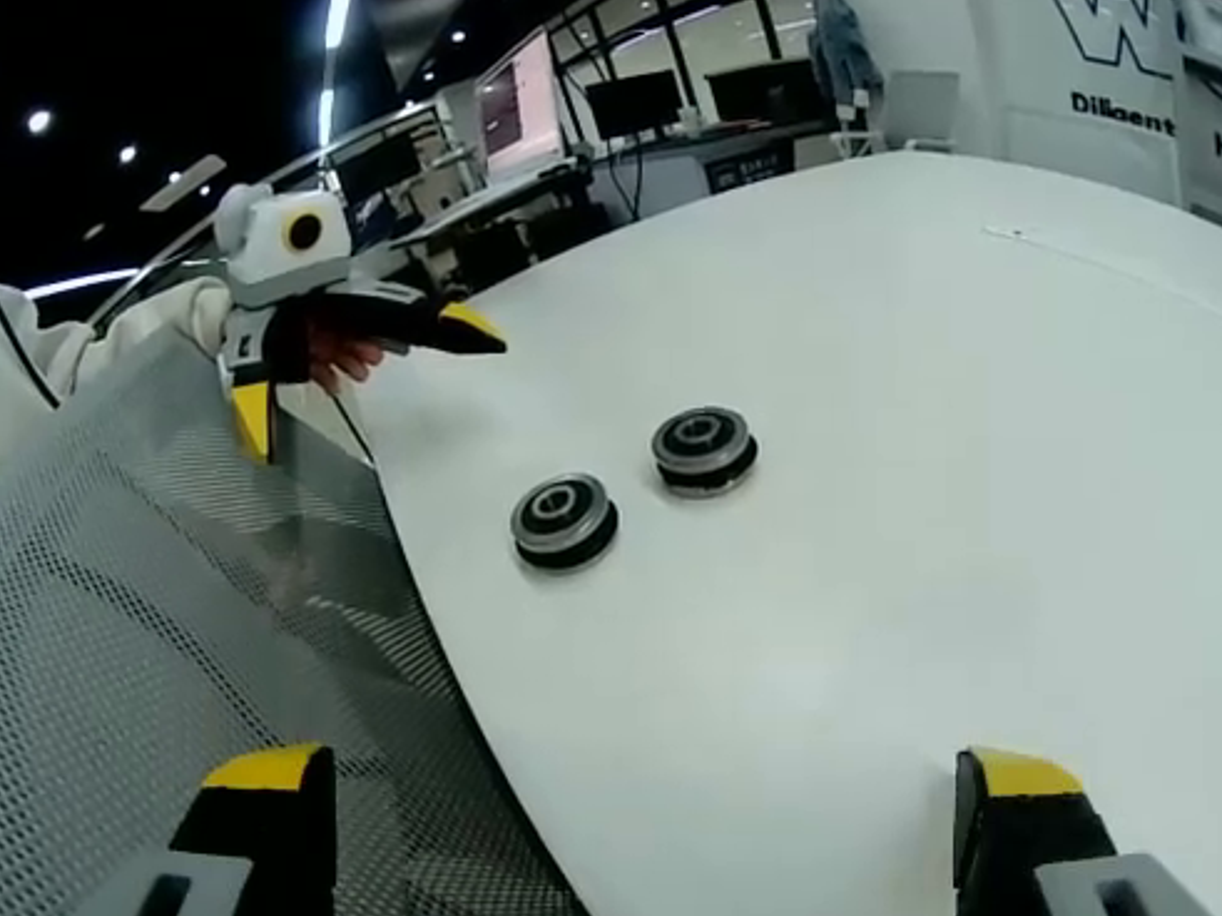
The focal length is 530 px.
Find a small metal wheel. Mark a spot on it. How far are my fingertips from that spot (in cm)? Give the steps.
Where the fingertips would meet: pixel (643, 750), depth: about 12.5 cm
Small metal wheel: pixel (563, 521), depth: about 20.7 cm
Ahead = object depth - fingertip depth = 20.7 - 12.5 = 8.2 cm
Right of the fingertips: about -2.9 cm
Down from the fingertips: about -5.7 cm
Straight-line distance = sqrt(ahead^2 + right^2 + down^2) = sqrt(8.2^2 + (-2.9)^2 + (-5.7)^2) = 10.4 cm
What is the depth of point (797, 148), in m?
1.852
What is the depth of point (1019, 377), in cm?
21.8
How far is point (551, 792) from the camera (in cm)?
14.3
